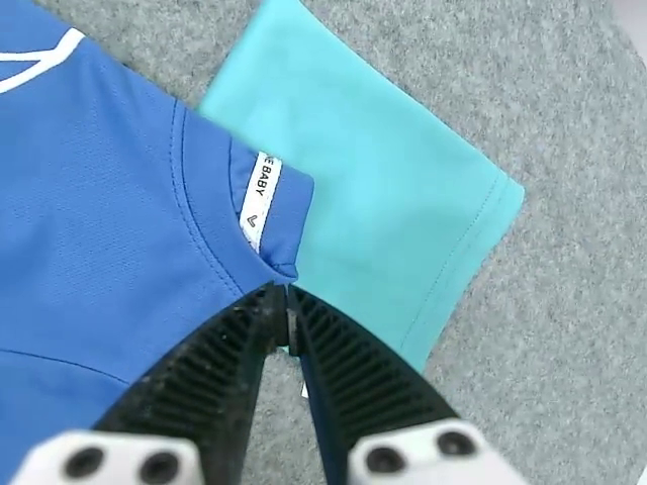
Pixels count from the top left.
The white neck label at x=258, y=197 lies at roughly 0.187 meters from the camera.
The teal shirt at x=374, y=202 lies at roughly 0.237 meters from the camera.
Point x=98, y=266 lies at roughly 0.186 meters from the camera.
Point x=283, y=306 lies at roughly 0.129 meters from the camera.
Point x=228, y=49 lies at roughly 0.217 meters from the camera.
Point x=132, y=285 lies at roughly 0.192 meters from the camera.
